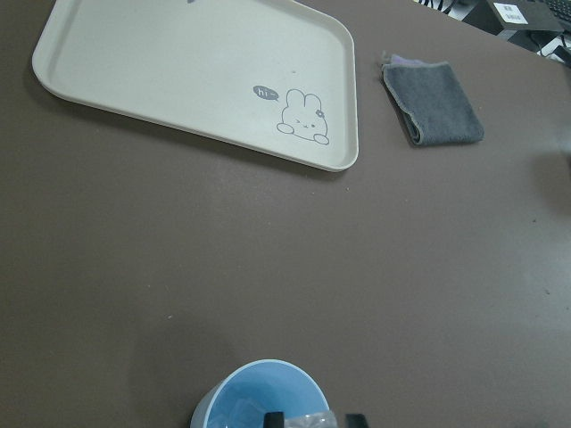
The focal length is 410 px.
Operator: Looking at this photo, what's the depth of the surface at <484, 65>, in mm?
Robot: approximately 633 millimeters
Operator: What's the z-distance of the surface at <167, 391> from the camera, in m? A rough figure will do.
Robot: approximately 0.29 meters
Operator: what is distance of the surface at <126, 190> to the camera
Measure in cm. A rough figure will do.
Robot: approximately 33 centimeters
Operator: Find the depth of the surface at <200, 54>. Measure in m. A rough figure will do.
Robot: approximately 0.42 meters
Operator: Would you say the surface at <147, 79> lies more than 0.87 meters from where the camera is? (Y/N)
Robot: N
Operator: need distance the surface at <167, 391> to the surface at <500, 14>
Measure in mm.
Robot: approximately 891 millimeters
